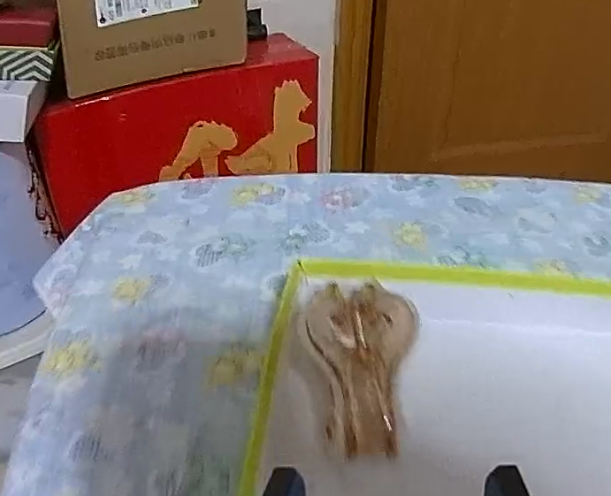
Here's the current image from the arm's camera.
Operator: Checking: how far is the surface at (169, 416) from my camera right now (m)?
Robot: Roughly 0.228 meters.
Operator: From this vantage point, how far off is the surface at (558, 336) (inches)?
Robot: Roughly 10.1 inches.
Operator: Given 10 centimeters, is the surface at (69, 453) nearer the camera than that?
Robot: Nope.
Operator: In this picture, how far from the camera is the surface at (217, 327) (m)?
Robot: Roughly 0.273 meters.
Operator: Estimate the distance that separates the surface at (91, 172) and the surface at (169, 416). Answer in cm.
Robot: Roughly 54.8 centimeters.
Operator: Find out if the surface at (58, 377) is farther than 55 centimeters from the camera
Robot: Nope.
